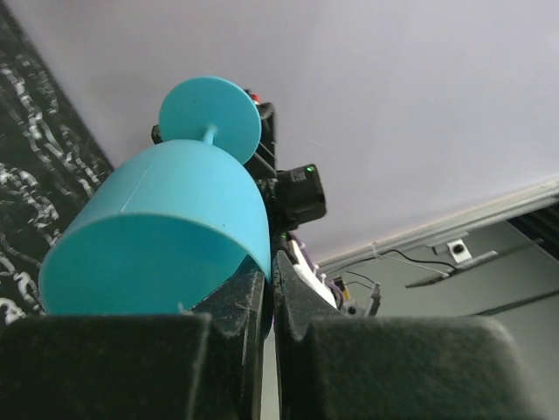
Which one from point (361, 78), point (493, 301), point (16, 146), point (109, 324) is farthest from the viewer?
point (493, 301)

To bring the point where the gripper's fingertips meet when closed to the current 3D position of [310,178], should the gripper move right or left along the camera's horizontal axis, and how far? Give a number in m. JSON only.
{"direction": "right", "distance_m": 0.047}

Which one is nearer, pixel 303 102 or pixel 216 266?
pixel 216 266

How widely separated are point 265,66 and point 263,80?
24mm

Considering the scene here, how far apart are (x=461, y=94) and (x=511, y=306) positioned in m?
2.95

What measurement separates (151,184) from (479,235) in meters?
4.10

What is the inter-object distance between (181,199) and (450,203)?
0.84m

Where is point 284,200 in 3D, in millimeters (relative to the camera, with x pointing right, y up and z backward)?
(13, 14, -420)

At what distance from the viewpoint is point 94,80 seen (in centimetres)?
65.3

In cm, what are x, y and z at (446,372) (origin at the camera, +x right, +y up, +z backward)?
(1.5, -1.4, -3.0)

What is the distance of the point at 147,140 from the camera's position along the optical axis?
2.352ft

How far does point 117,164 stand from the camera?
715 millimetres

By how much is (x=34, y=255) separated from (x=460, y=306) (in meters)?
3.38

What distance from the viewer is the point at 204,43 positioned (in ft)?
2.08

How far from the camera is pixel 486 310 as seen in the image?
9.656 feet

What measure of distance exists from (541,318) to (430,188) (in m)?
2.83

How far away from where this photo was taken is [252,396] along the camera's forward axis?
0.07m

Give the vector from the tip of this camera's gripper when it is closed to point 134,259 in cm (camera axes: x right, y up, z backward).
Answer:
(-6.1, -0.2, -0.4)

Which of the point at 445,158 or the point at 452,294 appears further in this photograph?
the point at 452,294

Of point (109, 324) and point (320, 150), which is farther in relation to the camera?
point (320, 150)

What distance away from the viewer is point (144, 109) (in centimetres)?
68.4

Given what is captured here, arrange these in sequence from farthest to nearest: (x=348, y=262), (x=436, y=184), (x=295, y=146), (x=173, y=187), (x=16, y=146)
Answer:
(x=348, y=262) > (x=436, y=184) > (x=295, y=146) > (x=16, y=146) > (x=173, y=187)

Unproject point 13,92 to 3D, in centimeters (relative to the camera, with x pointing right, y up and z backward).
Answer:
(-38.9, 17.9, -50.6)

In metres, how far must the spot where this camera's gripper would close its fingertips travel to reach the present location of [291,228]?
0.31

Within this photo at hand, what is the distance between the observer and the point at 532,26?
24.84 inches

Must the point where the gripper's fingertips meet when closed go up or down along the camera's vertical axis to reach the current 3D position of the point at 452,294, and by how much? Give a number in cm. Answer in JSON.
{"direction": "down", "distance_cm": 74.5}

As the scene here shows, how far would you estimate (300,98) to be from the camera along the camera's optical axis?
685mm
